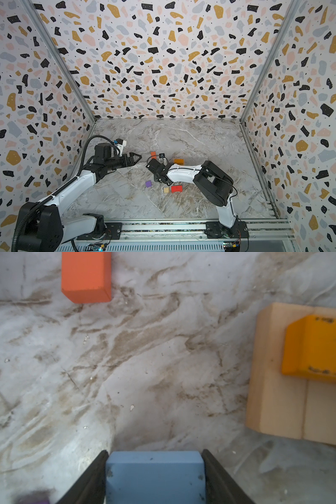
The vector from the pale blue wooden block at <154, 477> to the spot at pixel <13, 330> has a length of 0.144 m.
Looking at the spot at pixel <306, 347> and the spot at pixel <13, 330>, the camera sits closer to the spot at pixel <306, 347>.
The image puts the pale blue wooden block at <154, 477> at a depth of 0.083 m.
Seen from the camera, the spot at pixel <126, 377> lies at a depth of 0.101 m.
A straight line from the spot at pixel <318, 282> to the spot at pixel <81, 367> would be 0.180 m long.
